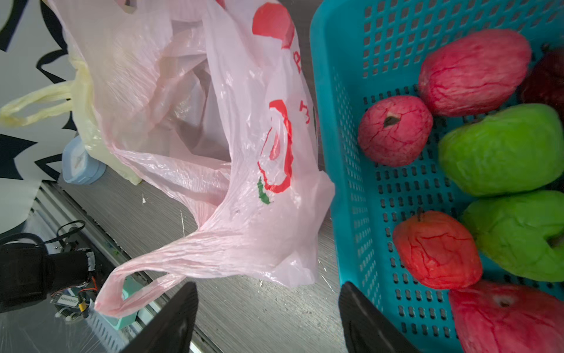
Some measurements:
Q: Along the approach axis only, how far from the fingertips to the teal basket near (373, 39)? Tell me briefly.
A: Approximately 173mm.
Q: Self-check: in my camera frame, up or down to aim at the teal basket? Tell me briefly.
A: Direction: up.
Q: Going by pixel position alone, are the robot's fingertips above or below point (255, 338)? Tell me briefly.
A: In the frame, the robot's fingertips are above point (255, 338).
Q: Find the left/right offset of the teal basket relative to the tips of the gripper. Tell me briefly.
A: Close to 97mm to the right.
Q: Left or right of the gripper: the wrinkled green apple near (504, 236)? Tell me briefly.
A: From what I can see, right.
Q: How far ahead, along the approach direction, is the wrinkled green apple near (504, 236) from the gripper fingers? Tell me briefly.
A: Roughly 52mm ahead of the tips.
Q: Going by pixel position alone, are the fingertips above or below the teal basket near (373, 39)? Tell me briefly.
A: The fingertips appear below the teal basket near (373, 39) in the shot.
